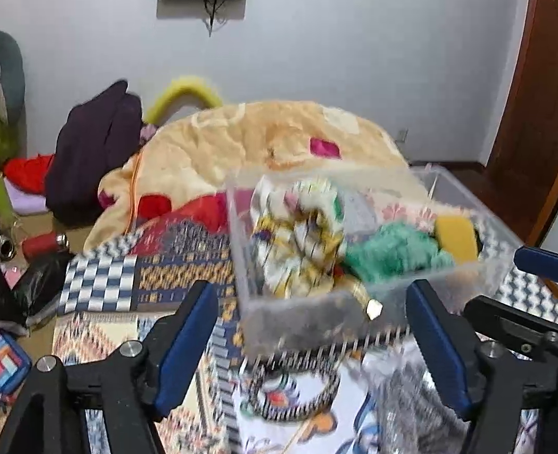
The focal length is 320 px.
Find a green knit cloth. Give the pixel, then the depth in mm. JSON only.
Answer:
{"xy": [390, 254], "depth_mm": 244}

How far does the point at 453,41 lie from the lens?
1.513 m

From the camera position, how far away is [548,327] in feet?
0.316

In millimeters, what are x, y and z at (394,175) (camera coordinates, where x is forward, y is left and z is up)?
(343, -131, 58)

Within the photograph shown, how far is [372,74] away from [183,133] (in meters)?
1.249

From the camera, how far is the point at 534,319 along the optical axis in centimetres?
10.4

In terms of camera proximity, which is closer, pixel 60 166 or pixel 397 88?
pixel 60 166

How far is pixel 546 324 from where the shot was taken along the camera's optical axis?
0.098m

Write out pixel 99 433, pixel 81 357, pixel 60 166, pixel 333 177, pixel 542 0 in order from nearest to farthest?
pixel 99 433
pixel 81 357
pixel 333 177
pixel 60 166
pixel 542 0

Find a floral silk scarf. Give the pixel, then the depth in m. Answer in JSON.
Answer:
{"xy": [300, 231], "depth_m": 0.225}

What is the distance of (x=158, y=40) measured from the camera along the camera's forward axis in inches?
48.46

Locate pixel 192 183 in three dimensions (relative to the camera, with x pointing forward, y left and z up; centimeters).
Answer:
(67.1, 18.9, 9.1)

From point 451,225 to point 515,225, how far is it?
1.905m

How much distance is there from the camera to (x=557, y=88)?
1.300 m

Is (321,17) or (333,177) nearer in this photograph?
(333,177)

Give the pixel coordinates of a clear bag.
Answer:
(409, 407)

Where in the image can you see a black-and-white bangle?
(294, 389)

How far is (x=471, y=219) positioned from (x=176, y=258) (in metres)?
0.317

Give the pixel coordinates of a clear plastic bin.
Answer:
[479,277]

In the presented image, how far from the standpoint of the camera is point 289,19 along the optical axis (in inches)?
51.46

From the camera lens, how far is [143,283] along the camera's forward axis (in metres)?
0.289

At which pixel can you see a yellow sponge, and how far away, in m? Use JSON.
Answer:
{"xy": [456, 233], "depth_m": 0.262}

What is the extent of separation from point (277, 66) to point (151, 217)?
117.4 centimetres
